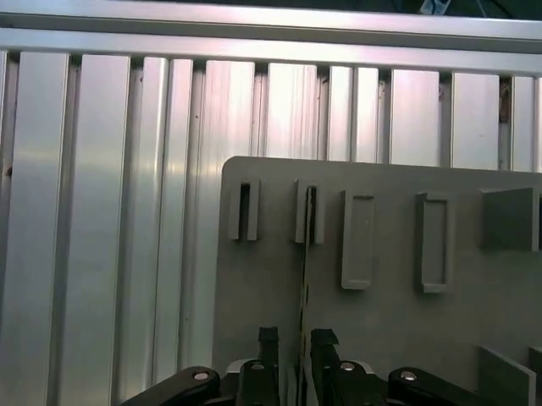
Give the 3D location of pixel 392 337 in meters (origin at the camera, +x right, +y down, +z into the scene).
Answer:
(0.074, 0.078, 0.201)

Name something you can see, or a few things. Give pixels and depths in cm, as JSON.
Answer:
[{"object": "grey plate", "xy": [390, 338], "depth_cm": 20.1}]

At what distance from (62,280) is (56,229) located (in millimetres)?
32

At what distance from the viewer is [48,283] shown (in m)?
0.207

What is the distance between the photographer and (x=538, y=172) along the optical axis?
0.212 m

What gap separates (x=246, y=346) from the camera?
20.0 centimetres

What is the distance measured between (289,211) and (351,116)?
0.074m

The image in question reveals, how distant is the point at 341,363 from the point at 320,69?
176 mm

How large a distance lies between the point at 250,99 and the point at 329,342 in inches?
5.93

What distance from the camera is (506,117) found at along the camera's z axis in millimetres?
218

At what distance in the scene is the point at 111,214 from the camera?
0.210 meters

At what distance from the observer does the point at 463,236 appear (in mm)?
203

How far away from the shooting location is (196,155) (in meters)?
0.213

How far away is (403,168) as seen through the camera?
0.670ft

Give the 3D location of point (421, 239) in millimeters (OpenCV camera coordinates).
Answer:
(89, 19, 197)
